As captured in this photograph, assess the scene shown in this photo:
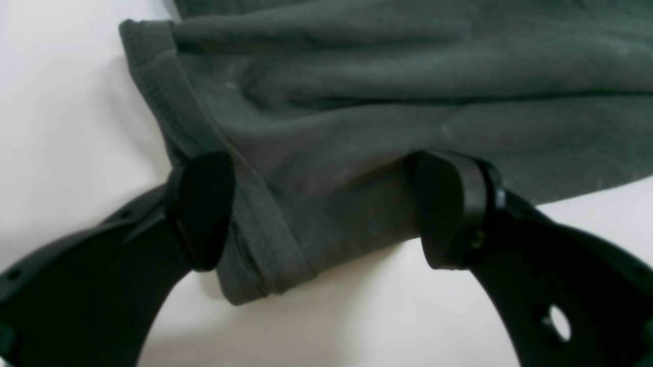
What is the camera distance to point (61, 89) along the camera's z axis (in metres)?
0.138

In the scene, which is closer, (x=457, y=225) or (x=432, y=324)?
(x=457, y=225)

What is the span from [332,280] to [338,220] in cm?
4.0

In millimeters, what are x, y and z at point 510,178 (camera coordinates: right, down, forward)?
(71, -3, 110)

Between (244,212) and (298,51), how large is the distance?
6.8 cm

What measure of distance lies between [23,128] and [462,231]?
215 millimetres

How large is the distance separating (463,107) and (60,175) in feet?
0.654

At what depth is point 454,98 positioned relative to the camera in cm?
11.0

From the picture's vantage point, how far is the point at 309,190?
11.0 cm

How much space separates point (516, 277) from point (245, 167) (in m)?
0.094

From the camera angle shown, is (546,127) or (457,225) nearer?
(457,225)

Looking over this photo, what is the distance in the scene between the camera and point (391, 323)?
13.1cm

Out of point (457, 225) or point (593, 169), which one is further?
point (593, 169)

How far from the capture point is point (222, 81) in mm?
113

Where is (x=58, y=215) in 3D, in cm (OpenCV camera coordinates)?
(-14.7, 1.6, 14.6)

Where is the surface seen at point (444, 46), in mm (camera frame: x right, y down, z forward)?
(44, -55, 108)

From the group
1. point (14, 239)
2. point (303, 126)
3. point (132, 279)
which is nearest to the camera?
point (132, 279)

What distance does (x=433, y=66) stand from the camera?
0.348 feet

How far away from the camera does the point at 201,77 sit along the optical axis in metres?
0.112

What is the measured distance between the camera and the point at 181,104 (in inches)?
4.27

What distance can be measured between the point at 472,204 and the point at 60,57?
19.6 cm

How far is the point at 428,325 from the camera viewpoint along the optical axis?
12.9cm

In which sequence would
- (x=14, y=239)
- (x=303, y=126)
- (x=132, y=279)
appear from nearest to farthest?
(x=132, y=279)
(x=303, y=126)
(x=14, y=239)
